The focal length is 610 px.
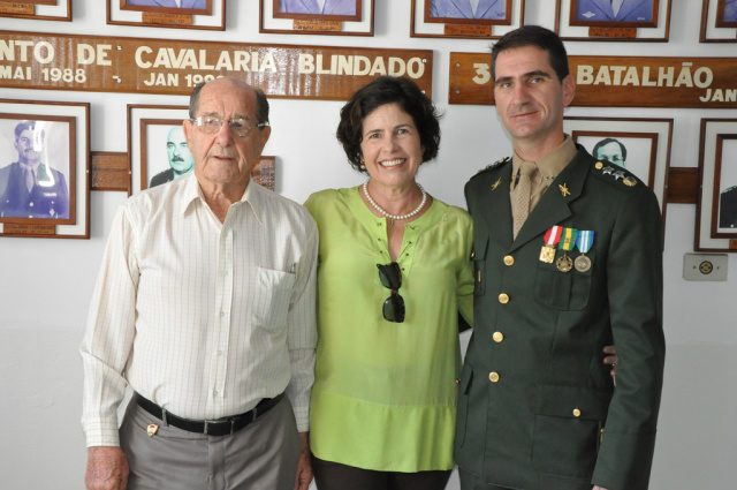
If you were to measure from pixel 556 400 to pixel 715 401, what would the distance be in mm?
1231

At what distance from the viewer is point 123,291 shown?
1472mm

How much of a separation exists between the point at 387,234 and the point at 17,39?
1.48 meters

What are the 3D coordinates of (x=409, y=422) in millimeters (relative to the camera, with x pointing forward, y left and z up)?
(1593, -106, -460)

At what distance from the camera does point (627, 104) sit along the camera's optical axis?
7.22 feet

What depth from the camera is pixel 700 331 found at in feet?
7.48

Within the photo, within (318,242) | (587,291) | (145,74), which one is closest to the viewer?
(587,291)

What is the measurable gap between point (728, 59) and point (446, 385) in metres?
1.59

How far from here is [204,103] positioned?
150cm

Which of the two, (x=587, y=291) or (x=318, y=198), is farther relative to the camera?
(x=318, y=198)

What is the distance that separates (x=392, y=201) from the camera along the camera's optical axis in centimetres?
173

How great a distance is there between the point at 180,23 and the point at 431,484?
168cm

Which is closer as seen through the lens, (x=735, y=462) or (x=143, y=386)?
(x=143, y=386)

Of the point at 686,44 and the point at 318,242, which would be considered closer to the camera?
the point at 318,242

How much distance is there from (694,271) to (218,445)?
179 centimetres

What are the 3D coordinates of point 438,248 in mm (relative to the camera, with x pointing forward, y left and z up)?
(1659, -188, -9)

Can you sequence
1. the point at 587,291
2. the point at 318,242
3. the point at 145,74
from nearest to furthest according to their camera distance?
the point at 587,291 < the point at 318,242 < the point at 145,74

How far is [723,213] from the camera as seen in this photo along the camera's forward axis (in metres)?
2.24

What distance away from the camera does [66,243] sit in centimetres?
218

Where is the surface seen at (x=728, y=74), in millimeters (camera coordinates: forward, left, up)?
(2199, -1288, 610)

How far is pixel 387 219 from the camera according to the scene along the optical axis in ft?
5.59

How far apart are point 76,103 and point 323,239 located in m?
1.08

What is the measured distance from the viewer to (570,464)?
144cm
